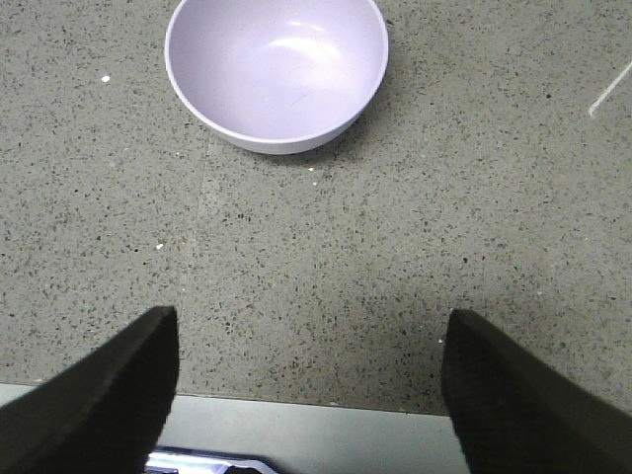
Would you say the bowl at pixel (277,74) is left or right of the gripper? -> left
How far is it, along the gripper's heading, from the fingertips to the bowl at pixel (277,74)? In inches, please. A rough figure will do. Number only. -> 10
